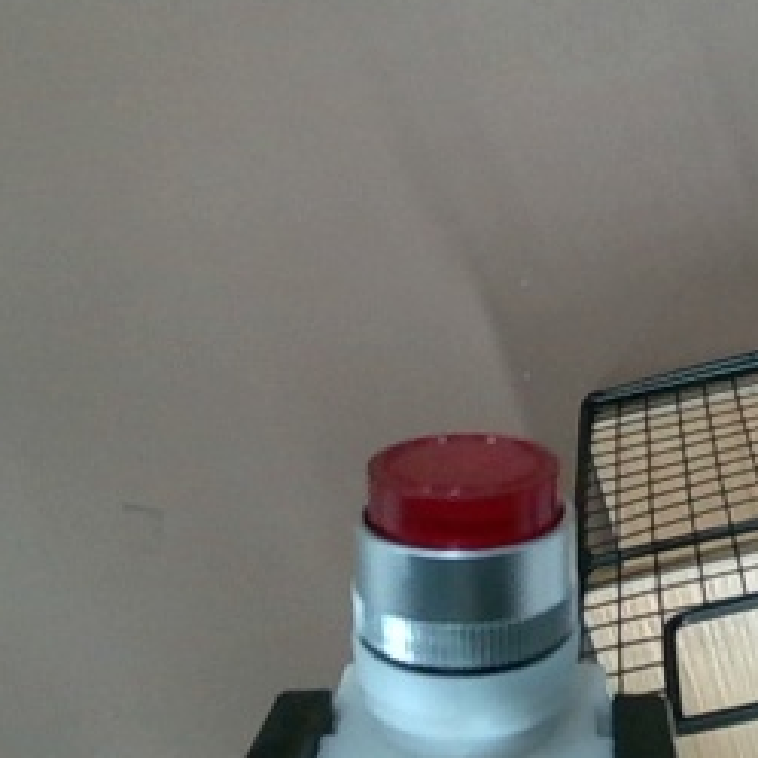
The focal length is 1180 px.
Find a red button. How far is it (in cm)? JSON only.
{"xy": [442, 488], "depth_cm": 13.6}
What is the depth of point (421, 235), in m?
0.516
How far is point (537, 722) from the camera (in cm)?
14.1
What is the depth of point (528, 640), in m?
0.137
